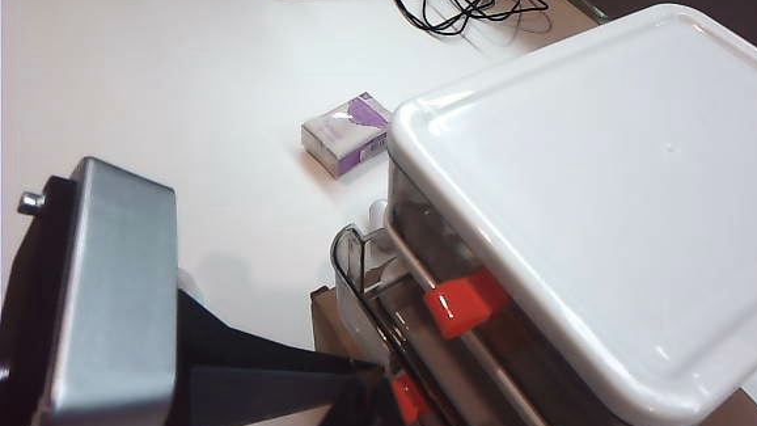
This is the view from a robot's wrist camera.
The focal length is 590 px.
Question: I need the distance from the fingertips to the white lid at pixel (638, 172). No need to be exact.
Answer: ~137 mm.

